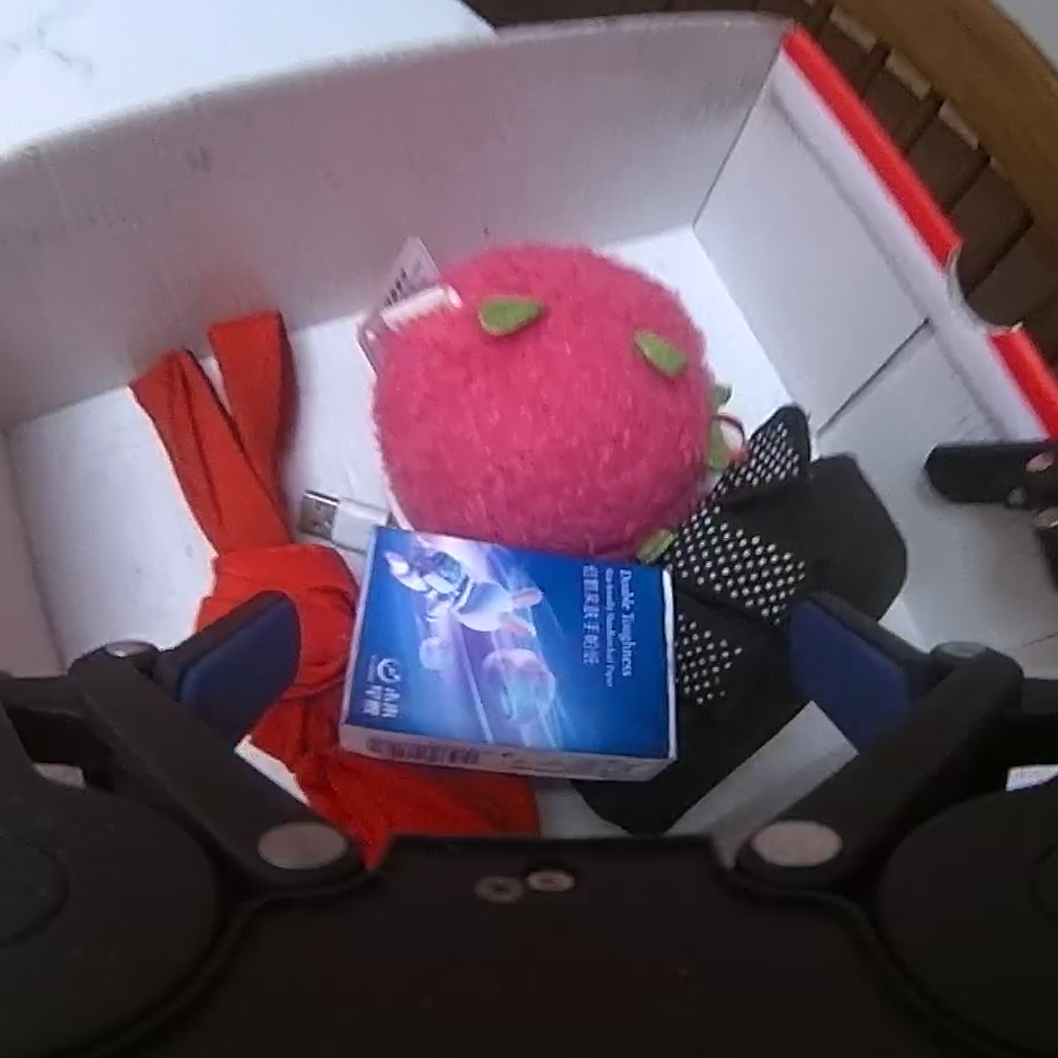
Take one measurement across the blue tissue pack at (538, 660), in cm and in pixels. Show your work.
Real span: about 7.4 cm
Endpoints: (352, 638), (675, 677)
Apparent span = sqrt((675 - 352)^2 + (677 - 638)^2) = 325 px
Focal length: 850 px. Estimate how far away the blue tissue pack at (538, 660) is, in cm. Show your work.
Distance = focal length * real span / apparent span = 850 * 7.4 / 325 = 19.4 cm
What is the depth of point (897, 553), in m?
0.227
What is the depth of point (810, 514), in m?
0.222
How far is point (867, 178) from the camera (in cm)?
23.8
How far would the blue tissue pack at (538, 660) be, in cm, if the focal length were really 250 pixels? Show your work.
Distance = focal length * real span / apparent span = 250 * 7.4 / 325 = 5.7 cm
